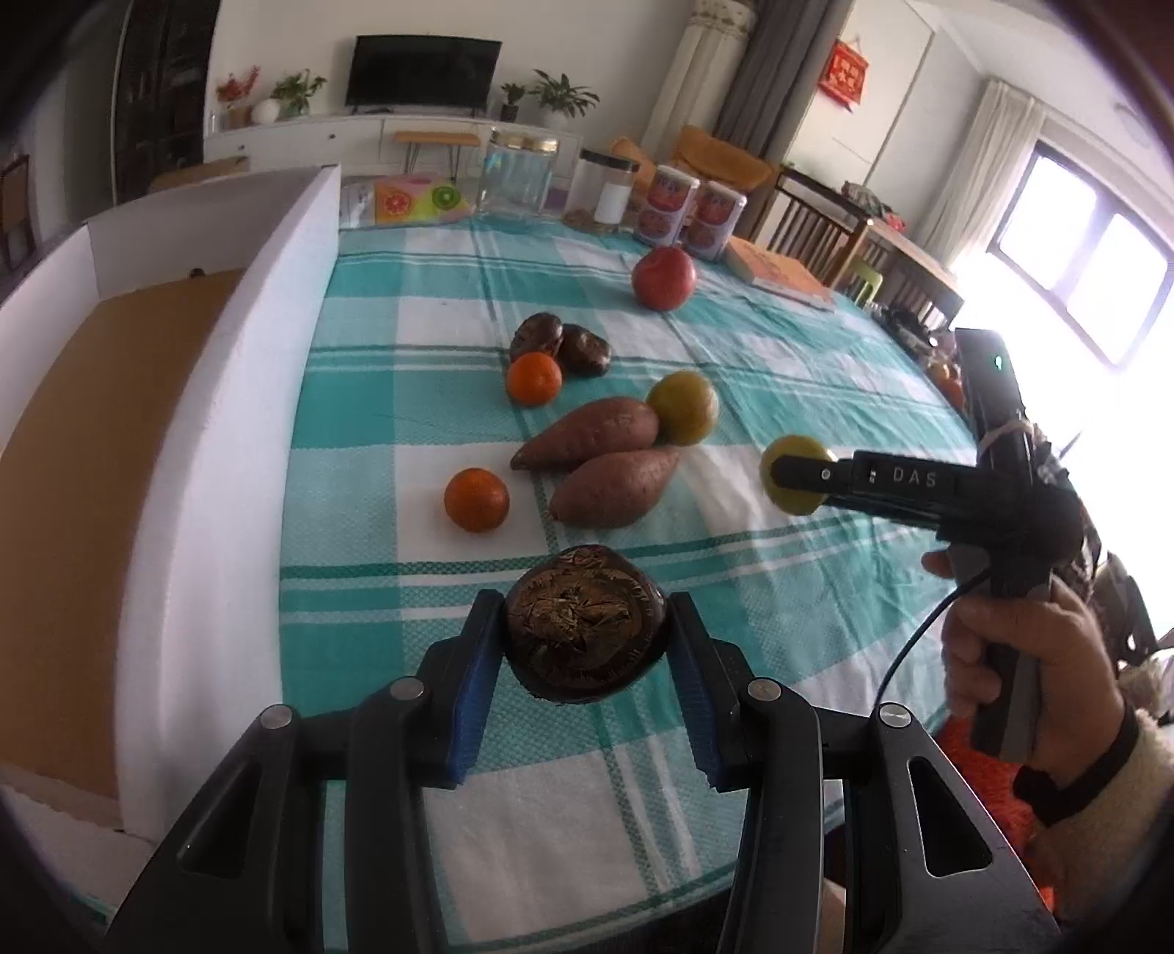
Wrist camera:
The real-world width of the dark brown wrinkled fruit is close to 39 mm.
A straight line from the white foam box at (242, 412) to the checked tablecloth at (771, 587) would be 283 mm long.
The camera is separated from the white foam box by 136 mm.
